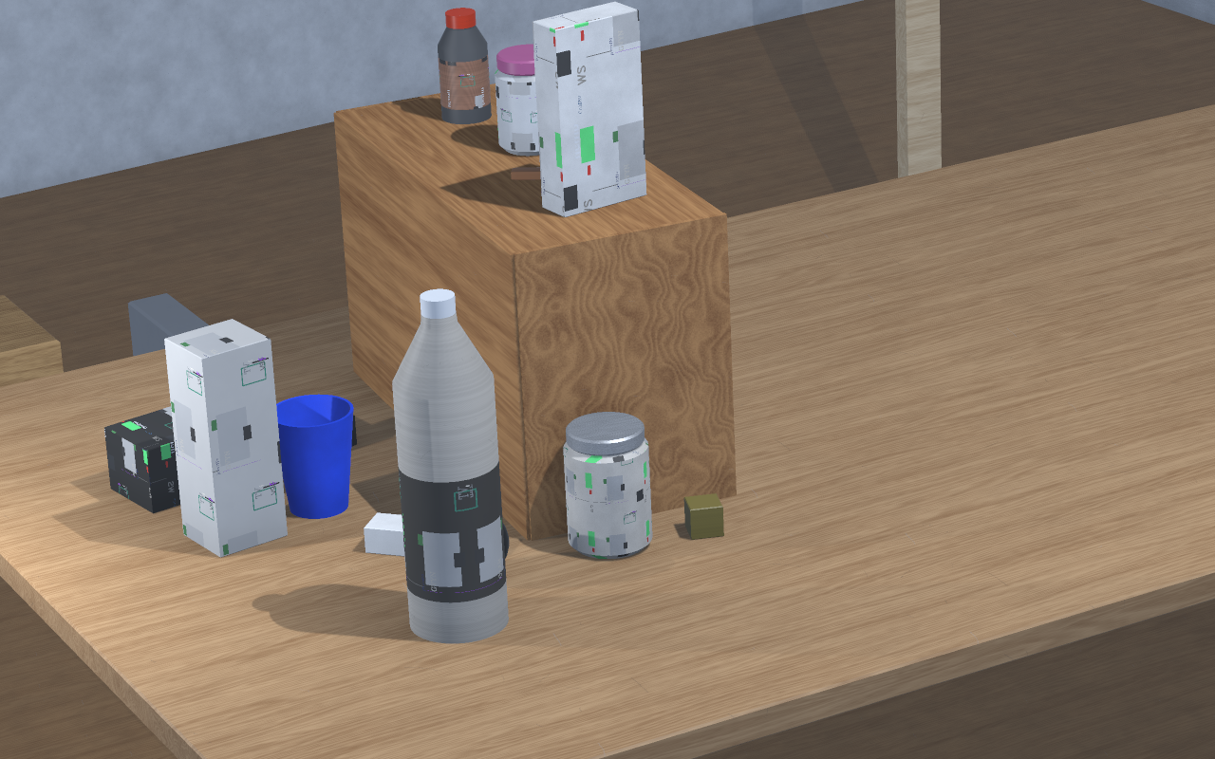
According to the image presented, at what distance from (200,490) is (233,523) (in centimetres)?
4.3

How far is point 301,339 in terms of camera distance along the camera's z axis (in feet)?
12.713

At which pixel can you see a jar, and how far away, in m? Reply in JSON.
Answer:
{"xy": [607, 485], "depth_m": 3.293}

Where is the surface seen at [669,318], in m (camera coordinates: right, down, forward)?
(0.058, -0.057, 3.351)

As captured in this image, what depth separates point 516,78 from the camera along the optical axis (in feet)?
11.450

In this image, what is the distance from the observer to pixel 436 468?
3.117m

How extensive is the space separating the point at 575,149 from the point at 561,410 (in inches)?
9.48

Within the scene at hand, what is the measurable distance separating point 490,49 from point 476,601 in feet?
14.332

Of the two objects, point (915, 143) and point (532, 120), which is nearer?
point (532, 120)

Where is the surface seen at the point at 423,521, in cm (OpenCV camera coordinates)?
(-15.9, 12.3, 314.2)

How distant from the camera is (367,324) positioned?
3.706 metres

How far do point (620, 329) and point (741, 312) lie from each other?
0.570 metres

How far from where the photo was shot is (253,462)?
3359 millimetres

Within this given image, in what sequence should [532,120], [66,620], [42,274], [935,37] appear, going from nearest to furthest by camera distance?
[66,620] → [532,120] → [935,37] → [42,274]

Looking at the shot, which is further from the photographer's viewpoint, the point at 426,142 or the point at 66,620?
the point at 426,142

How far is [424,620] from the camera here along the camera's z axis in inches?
125.28

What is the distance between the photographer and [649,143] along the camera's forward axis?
7.081 metres

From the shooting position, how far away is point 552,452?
10.988 ft
